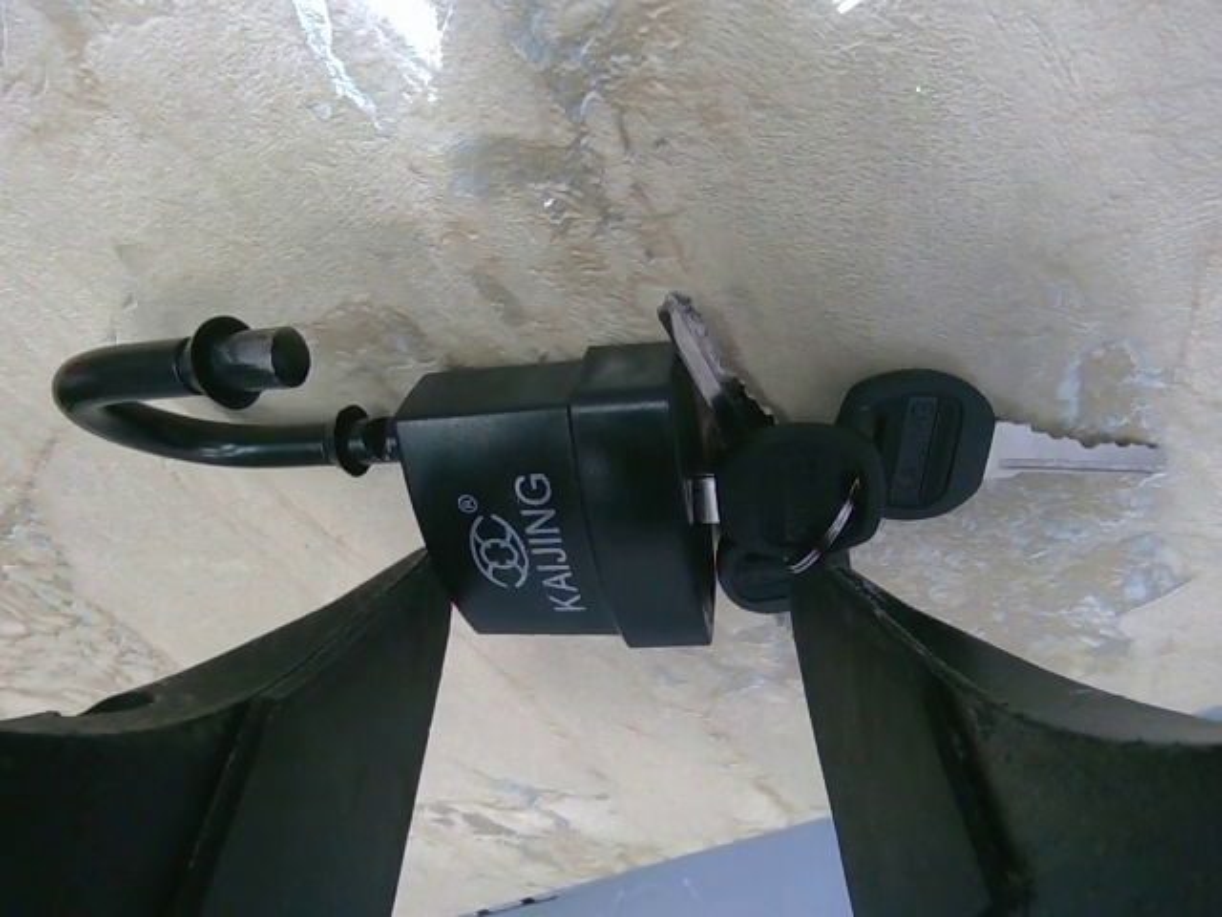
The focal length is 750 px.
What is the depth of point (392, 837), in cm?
10.9
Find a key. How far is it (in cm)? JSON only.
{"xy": [936, 430], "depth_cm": 12.9}
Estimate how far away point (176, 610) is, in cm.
19.1
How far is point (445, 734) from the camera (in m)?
0.221
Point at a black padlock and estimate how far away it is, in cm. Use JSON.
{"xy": [554, 472], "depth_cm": 12.0}
